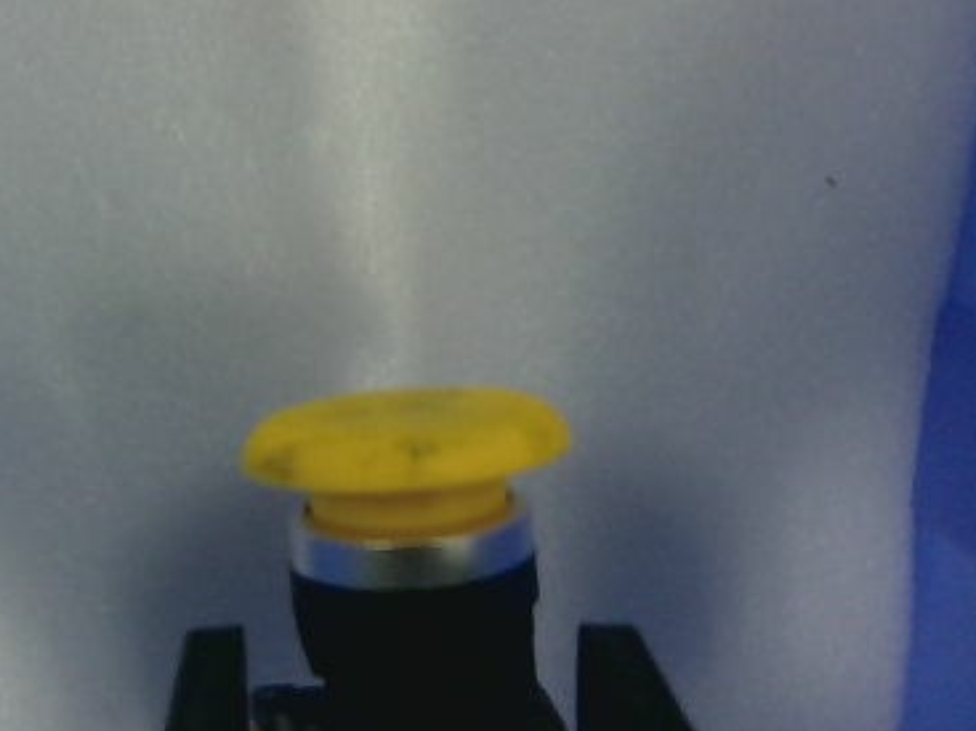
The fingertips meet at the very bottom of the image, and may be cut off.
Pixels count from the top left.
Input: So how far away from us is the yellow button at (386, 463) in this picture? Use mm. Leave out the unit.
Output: 150
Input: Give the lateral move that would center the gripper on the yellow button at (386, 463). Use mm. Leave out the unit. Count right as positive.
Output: -4
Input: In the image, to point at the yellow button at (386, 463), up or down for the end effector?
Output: up
